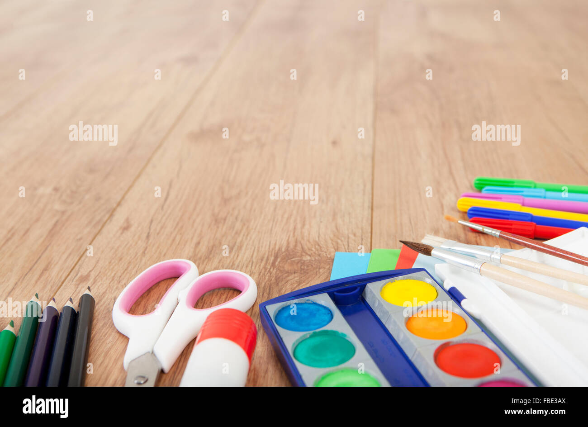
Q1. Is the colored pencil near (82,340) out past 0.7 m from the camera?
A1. No

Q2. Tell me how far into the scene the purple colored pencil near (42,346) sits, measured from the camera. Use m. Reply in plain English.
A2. 0.337 m, roughly.

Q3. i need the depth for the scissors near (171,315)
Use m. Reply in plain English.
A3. I'd say 0.359 m.

